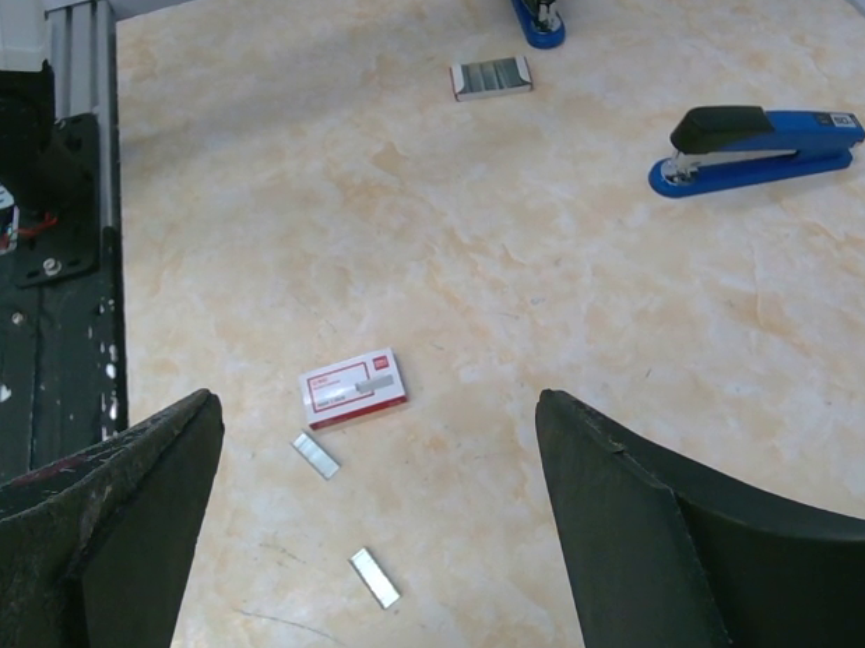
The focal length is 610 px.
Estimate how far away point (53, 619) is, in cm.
7.5
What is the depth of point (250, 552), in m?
0.381
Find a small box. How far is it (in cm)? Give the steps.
Pixel: (354, 387)
Edge pixels: (304, 403), (399, 373)
Size in the image = sqrt((399 - 304)^2 + (403 - 373)^2) = 100 px
Actual size: about 6.8 cm
Distance = focal length * actual size / size in the image = 610 * 6.8 / 100 = 41.5 cm
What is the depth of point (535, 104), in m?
0.543
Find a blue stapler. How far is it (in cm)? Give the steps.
Pixel: (744, 145)
Edge pixels: (673, 155), (860, 122)
Size in the image = sqrt((860 - 673)^2 + (155 - 122)^2) = 190 px
Actual size: about 14.0 cm
Distance = focal length * actual size / size in the image = 610 * 14.0 / 190 = 44.9 cm
